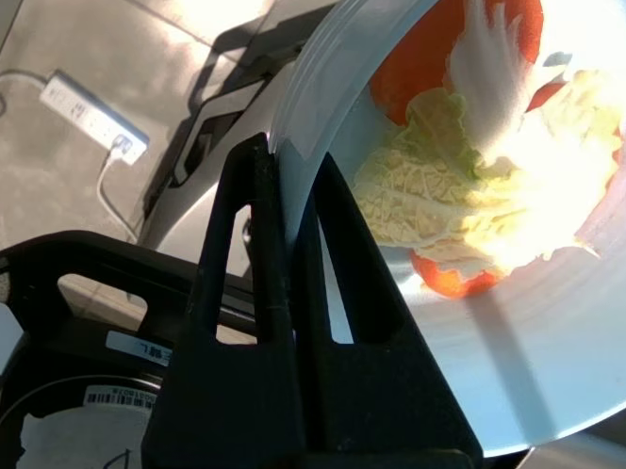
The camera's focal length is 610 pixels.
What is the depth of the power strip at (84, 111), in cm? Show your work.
Real span ≈ 20.9 cm
Edge pixels: (47, 84), (143, 153)
Apparent span = √((143 − 47)² + (153 − 84)²) = 118 px
Distance = focal length × real span / apparent span = 610 × 20.9 / 118 = 108.0 cm
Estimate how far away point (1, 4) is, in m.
0.863
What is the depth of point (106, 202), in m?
1.218
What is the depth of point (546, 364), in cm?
21.4
